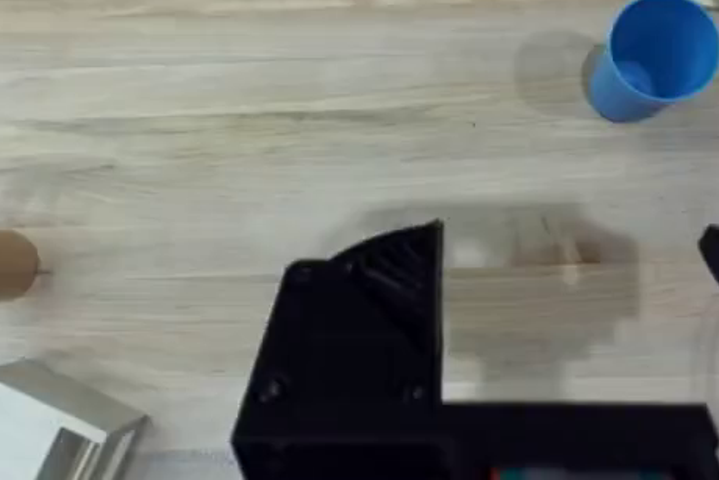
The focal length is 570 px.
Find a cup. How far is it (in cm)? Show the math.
Position in the image: (657, 64)
Edges: (609, 39), (704, 87)
Span in the image = sqrt((704 - 609)**2 + (87 - 39)**2) = 106 px
Real span ~ 8.0 cm
Distance = focal length * real span / span in the image = 570 * 8.0 / 106 = 43.0 cm
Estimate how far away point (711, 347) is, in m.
0.46
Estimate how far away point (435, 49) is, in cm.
49.2
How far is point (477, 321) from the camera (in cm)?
46.7
